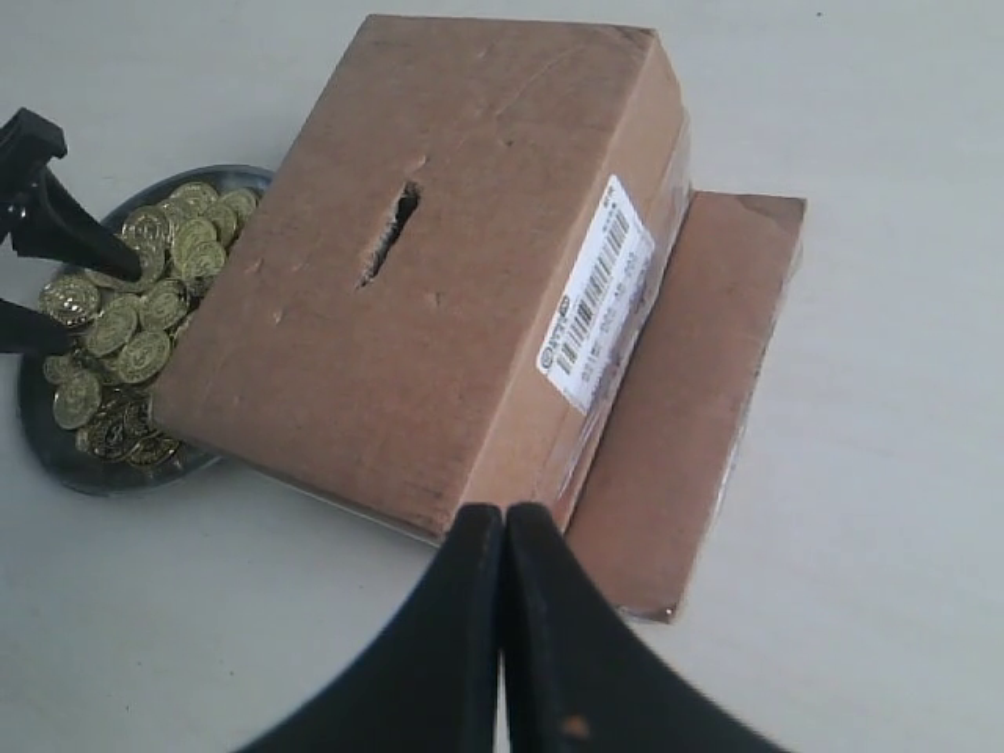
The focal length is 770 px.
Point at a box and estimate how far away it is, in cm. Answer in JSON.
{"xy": [410, 341], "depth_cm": 25.7}
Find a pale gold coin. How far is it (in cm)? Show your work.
Position in the image: (79, 399)
Edge pixels: (56, 421), (98, 379)
Size in pixels = sqrt((98 - 56)^2 + (421 - 379)^2) = 59 px
Actual size: about 3.1 cm
Distance from the camera = focal length * actual size / size in pixels = 770 * 3.1 / 59 = 40.5 cm
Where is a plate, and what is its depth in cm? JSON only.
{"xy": [91, 477], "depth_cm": 40.1}
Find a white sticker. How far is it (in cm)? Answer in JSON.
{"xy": [604, 283], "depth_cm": 27.7}
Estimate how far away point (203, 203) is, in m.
0.463
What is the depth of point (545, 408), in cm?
25.7
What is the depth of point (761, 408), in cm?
32.0
